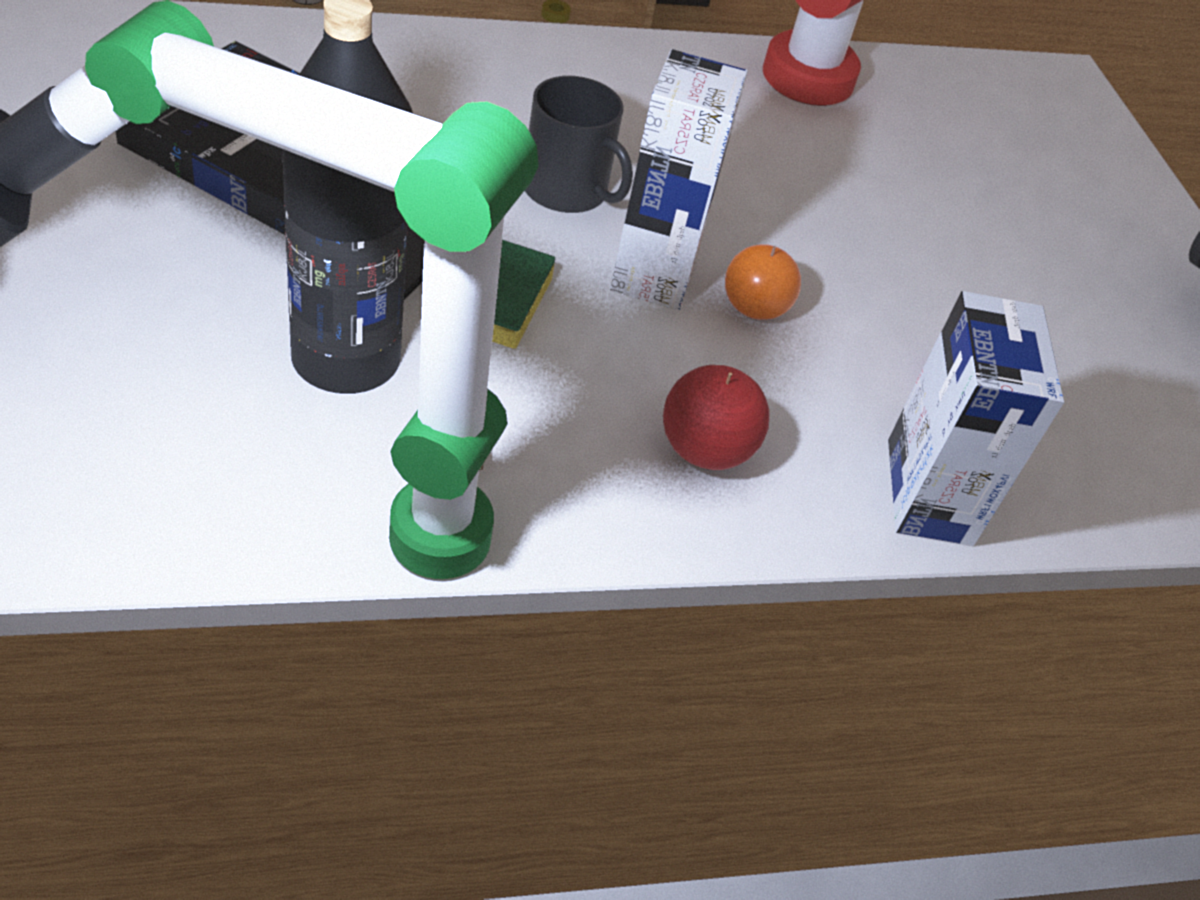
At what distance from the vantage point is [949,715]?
1900 millimetres

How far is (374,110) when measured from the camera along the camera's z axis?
69.5cm

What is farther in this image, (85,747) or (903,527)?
(85,747)

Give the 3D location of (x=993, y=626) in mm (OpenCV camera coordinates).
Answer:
(634, 284, 2025)

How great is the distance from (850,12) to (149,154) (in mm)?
720

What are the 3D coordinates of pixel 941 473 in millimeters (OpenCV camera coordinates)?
(253, 17, 932)

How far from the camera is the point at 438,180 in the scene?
0.645 m

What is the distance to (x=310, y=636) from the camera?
5.968ft

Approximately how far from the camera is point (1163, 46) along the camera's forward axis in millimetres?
3423

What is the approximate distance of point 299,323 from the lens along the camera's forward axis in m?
0.955

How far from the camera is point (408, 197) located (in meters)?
0.660

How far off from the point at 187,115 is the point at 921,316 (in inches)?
27.40

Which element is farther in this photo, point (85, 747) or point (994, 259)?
point (85, 747)

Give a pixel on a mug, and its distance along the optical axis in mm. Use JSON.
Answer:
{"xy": [577, 149], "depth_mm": 1134}

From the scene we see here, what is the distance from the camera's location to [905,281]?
1.199 m

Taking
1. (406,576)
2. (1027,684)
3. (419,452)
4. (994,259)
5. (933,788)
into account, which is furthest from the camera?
(1027,684)

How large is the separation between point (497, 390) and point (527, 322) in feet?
0.254

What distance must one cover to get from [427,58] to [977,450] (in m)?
0.738
